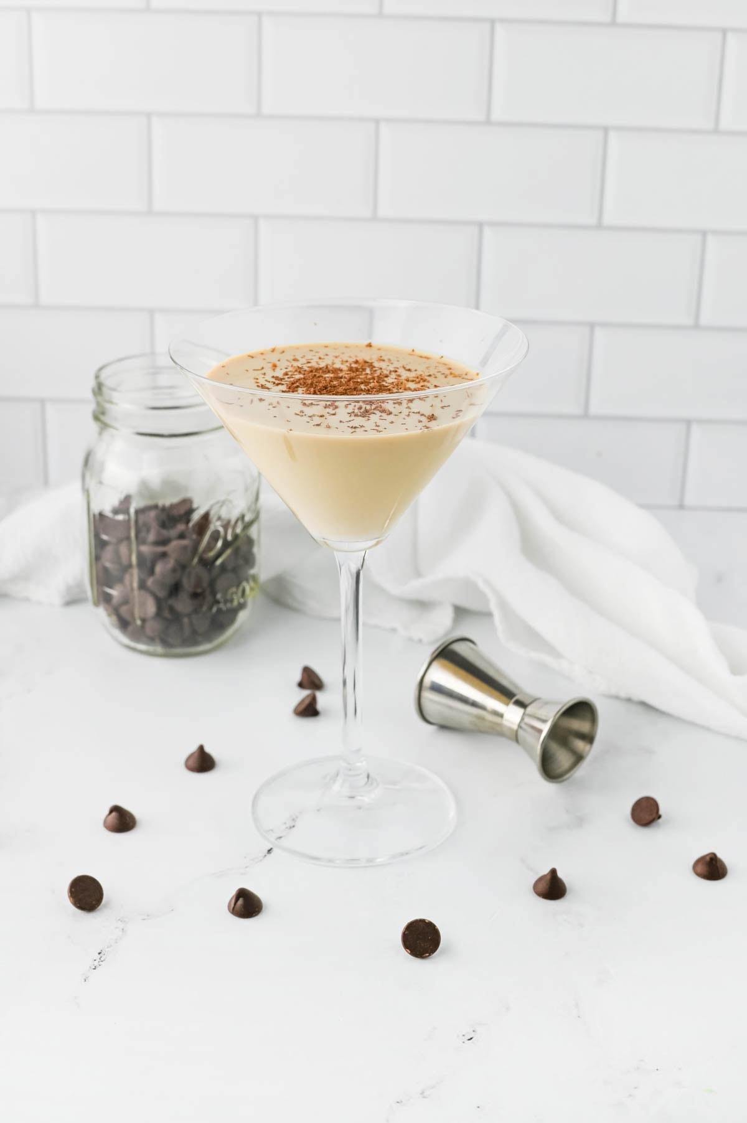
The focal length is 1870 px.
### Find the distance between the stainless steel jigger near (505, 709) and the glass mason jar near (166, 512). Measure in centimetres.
Approximately 15.2 cm.

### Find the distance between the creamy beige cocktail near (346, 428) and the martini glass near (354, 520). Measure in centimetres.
Approximately 4.7 cm.

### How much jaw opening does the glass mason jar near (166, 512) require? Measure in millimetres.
I'd say 66 mm.

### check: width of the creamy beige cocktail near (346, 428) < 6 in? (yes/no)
Yes.

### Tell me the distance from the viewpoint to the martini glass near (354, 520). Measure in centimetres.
Estimated at 61.3 cm.

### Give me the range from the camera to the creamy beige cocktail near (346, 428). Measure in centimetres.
57.4 cm.

